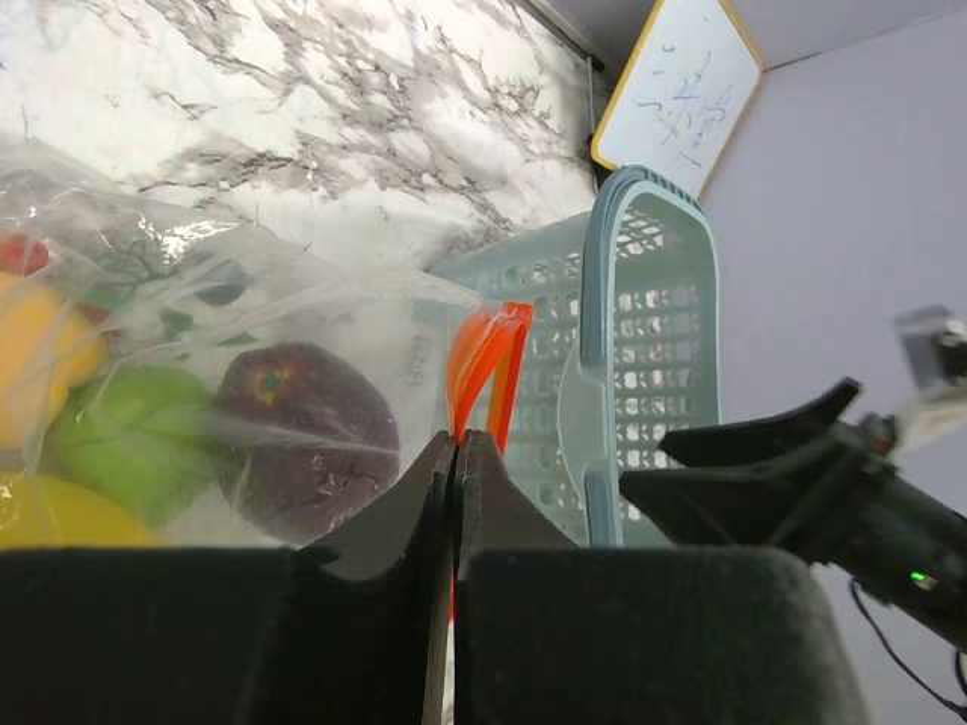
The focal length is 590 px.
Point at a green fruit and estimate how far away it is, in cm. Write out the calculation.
Location: (129, 438)
Edges: (91, 383), (197, 494)
Size in the image = √((197 - 91)² + (494 - 383)²) = 153 px
Actual size ≈ 6.3 cm
Depth = focal length × actual size / size in the image = 590 × 6.3 / 153 = 24.3 cm
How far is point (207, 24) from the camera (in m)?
0.323
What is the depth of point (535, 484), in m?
0.343
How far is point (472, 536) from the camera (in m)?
0.081
